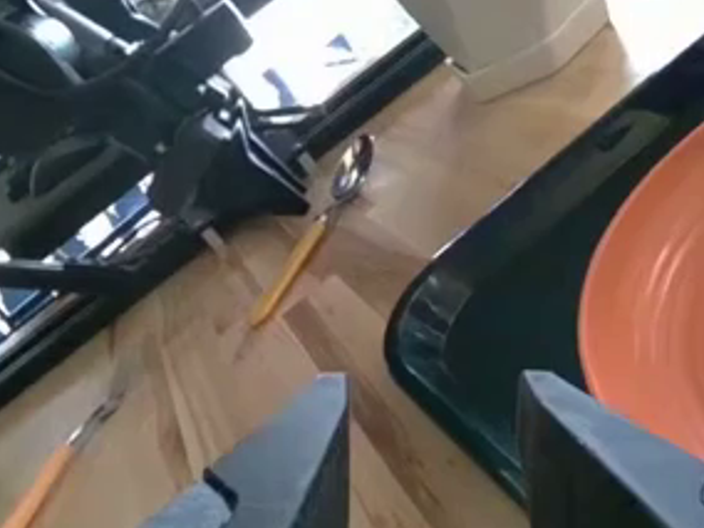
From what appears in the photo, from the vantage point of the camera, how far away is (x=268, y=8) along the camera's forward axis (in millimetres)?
1186

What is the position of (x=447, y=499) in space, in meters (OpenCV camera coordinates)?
(0.038, 0.093, 0.316)

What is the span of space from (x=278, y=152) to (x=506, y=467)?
0.495m

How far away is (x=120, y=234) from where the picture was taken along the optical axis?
2.621ft

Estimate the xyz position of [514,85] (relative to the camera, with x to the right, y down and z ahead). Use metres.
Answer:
(0.121, -0.133, 0.596)

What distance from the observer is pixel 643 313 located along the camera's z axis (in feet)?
0.982

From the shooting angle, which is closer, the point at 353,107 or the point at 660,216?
the point at 660,216

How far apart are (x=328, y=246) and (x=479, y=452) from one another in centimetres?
29.6

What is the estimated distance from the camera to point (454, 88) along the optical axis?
0.682 meters

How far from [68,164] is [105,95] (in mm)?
658

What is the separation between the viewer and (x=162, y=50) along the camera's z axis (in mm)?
497

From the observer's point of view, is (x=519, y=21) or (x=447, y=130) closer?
(x=519, y=21)

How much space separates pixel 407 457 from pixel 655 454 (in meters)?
0.279

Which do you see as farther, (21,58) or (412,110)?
(412,110)

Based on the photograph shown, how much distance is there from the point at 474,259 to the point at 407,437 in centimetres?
10.6

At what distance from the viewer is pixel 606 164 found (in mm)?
428

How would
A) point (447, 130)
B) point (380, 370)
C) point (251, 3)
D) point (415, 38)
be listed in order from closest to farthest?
1. point (380, 370)
2. point (447, 130)
3. point (415, 38)
4. point (251, 3)

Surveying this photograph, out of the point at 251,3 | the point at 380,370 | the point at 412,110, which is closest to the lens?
the point at 380,370

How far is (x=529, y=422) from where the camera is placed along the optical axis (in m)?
0.097

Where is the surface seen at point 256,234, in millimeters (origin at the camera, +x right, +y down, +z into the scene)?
(-80, -25, 681)

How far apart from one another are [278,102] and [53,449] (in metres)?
0.426

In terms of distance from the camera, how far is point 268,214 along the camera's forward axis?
0.699m

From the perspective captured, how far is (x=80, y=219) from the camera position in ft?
3.479
